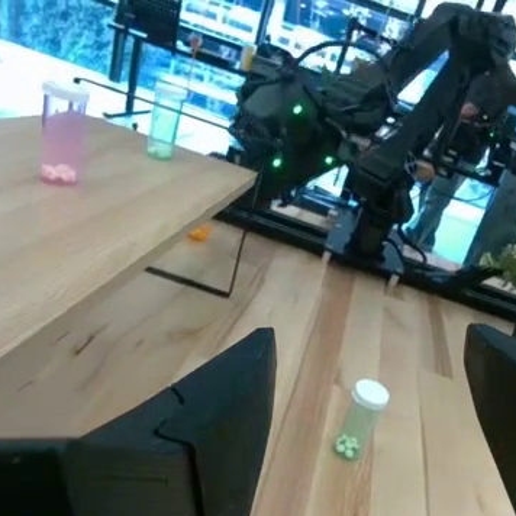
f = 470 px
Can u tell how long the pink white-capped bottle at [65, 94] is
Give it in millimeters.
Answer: The real-world length of the pink white-capped bottle at [65, 94] comes to approximately 62 millimeters.
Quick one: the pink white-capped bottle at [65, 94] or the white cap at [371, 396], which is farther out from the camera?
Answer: Ranking the white cap at [371, 396] and the pink white-capped bottle at [65, 94] by depth, the farther comes out as the white cap.
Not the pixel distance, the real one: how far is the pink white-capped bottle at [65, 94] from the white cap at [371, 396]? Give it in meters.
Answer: As the crow flies, the pink white-capped bottle at [65, 94] to the white cap at [371, 396] is 0.285 meters.
